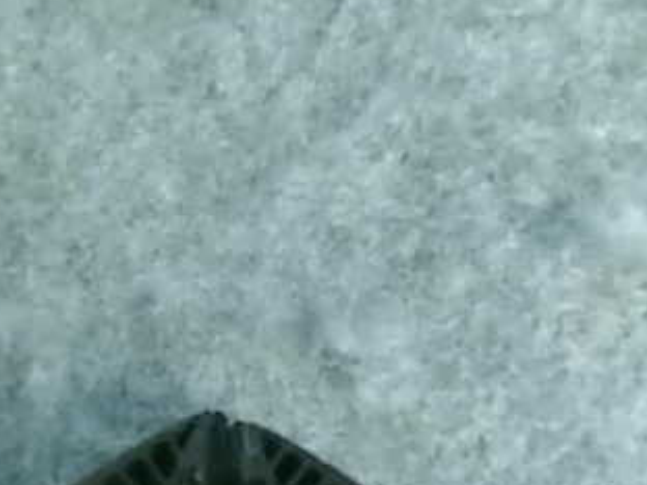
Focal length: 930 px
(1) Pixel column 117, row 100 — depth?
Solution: Roughly 14.4 cm.
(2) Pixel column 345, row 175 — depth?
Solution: Roughly 14.2 cm.
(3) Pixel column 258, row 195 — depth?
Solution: Roughly 14.2 cm.
